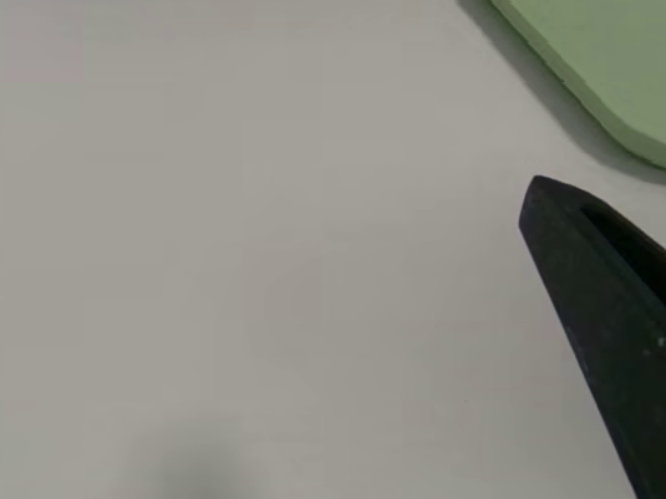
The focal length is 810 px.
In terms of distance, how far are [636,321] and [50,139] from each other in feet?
0.80

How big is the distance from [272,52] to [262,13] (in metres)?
0.04

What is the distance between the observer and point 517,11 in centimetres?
36.9

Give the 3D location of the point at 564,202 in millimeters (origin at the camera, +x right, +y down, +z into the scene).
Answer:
(32, -7, 124)

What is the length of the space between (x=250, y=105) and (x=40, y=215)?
10.0 centimetres

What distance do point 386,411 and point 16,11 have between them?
26.5cm

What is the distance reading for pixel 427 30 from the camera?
1.234 feet

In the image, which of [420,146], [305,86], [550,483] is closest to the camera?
[550,483]

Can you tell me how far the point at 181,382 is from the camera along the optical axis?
8.83 inches

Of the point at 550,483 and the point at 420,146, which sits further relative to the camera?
the point at 420,146

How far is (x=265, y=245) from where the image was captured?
0.27 m

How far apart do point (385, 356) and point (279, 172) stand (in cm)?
8.7

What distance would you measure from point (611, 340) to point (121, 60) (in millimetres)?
277

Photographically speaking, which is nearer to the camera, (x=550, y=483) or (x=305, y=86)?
(x=550, y=483)

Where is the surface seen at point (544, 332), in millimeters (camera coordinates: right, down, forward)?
(60, 24, 254)

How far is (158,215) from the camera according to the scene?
271mm

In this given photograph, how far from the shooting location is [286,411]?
222 millimetres

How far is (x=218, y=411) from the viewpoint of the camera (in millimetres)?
219

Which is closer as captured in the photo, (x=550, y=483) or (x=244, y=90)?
(x=550, y=483)

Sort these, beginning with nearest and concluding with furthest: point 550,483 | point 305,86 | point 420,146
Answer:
point 550,483 < point 420,146 < point 305,86

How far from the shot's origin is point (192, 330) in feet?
0.78

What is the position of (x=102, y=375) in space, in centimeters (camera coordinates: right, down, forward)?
(-6.6, 3.6, 22.3)

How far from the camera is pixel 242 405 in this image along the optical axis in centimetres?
22.2
